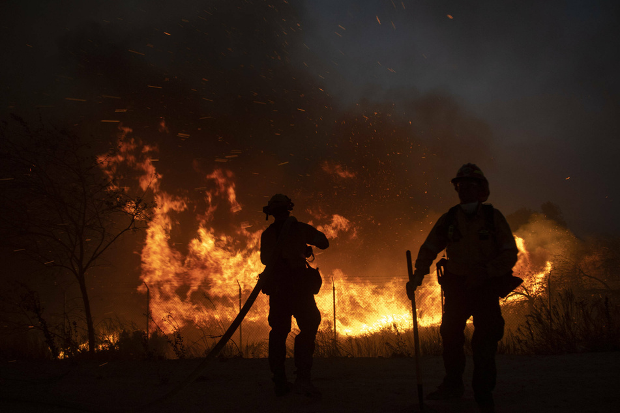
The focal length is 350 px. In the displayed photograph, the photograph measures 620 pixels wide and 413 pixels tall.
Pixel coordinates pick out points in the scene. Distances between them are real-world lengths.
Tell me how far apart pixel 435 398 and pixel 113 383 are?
4.30 meters

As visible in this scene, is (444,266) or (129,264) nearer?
(444,266)

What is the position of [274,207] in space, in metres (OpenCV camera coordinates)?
(-0.44, 0.01, 4.29)

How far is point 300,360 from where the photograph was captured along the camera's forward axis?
12.6ft

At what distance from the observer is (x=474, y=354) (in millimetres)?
3082

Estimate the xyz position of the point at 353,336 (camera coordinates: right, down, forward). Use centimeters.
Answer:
(196, 585, 1584)

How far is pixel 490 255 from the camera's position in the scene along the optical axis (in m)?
3.21

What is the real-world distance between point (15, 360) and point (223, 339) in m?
5.44

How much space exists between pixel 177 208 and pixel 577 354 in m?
19.5

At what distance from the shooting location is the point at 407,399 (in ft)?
11.9

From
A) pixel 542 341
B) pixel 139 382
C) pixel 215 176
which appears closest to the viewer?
pixel 139 382

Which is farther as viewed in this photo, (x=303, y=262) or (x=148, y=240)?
(x=148, y=240)

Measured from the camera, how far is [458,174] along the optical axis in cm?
354

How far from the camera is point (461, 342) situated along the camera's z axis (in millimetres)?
3369

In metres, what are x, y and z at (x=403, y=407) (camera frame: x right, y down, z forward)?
(0.90, 1.92, 3.36)

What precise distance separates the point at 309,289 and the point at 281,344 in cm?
68

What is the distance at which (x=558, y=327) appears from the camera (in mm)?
6211

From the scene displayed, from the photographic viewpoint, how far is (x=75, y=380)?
16.8 feet

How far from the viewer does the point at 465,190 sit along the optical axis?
349 cm

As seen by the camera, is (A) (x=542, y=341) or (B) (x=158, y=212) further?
(B) (x=158, y=212)

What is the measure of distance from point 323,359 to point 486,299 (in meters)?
4.06

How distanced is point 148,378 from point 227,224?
55.4 feet

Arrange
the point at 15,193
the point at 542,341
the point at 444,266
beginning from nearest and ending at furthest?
the point at 444,266 < the point at 542,341 < the point at 15,193
